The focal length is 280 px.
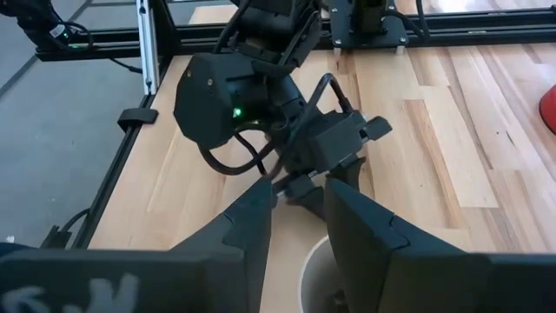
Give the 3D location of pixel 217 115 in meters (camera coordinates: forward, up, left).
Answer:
(0.211, 0.032, 0.043)

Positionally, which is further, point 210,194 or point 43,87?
point 43,87

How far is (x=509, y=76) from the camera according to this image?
42.7 cm

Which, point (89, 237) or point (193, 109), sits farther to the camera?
point (89, 237)

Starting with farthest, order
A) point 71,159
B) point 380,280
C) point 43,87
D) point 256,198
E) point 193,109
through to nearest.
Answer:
1. point 43,87
2. point 71,159
3. point 193,109
4. point 256,198
5. point 380,280

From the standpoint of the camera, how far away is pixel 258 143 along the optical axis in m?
0.390

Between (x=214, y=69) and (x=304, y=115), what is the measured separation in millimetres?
99

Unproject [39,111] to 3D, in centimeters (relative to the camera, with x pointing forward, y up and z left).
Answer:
(172.0, 28.5, 145.7)

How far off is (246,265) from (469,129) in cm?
42.0

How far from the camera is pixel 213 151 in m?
0.390

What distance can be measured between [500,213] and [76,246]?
47.9cm

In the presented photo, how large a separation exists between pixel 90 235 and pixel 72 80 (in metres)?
2.029

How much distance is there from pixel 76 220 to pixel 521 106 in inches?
23.75

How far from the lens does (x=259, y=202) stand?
0.269ft

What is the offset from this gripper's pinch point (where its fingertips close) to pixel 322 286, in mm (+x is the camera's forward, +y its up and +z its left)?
(93, -74, -24)

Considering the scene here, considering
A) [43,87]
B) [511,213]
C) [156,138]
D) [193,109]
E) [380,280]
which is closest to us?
[380,280]

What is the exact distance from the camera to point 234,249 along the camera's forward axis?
0.057m

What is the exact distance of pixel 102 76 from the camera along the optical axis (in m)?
1.876

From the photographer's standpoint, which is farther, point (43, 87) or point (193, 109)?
point (43, 87)

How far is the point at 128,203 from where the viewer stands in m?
0.350

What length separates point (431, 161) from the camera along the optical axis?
1.155ft

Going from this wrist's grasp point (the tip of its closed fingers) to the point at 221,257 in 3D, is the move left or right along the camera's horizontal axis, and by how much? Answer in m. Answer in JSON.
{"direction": "left", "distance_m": 0.019}

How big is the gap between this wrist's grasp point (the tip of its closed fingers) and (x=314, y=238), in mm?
212

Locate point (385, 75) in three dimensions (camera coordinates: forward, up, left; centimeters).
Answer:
(45.1, 13.3, -17.7)

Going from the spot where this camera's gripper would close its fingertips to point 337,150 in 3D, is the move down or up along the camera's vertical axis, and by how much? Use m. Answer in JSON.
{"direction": "up", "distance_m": 0.025}

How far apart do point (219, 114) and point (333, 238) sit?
0.470ft

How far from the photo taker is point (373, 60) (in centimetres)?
47.6
